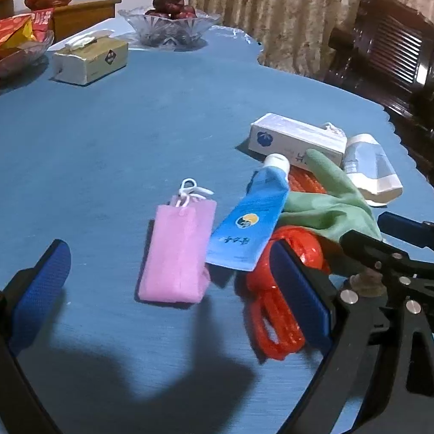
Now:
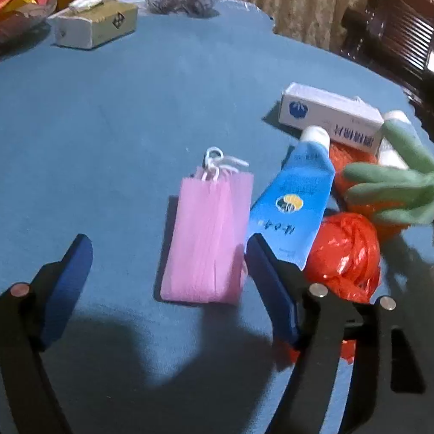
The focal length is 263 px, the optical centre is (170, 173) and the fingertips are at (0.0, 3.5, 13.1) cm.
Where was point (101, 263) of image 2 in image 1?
[85, 271]
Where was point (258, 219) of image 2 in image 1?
[220, 235]
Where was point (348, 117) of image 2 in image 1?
[308, 145]
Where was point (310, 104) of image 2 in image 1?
[275, 134]
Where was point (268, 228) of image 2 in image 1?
[228, 242]
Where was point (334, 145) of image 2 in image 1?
[294, 169]
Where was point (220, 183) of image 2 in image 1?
[188, 209]
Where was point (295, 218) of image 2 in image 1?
[251, 231]
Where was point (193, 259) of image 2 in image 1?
[164, 268]
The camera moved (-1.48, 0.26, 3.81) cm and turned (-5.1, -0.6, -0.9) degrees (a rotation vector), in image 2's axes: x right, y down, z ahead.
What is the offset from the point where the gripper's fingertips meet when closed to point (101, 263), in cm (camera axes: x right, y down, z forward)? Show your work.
Match in image 1: (85, 271)
Lens distortion: too large to triangulate
Estimated depth ≈ 13.7 cm
Right of the camera ≈ -3.9 cm
Down from the camera ≈ 5.0 cm
Offset = (right, down, depth) - fingertips = (-3.9, 5.0, 13.7) - (0.0, 3.5, 13.1) = (-3.9, 1.5, 0.6) cm
If I closed now, would that point be between the fingertips? maybe
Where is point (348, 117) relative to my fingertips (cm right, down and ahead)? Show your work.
Match in image 1: (308, 145)
Lens distortion: too large to triangulate
Estimated depth ≈ 18.5 cm
Right of the camera ≈ 15.4 cm
Down from the camera ≈ -4.9 cm
Offset = (right, down, depth) - fingertips = (15.4, -4.9, 18.5) - (0.0, 3.5, 13.1) = (15.4, -8.4, 5.4) cm
If I closed now, would that point be between the fingertips? no
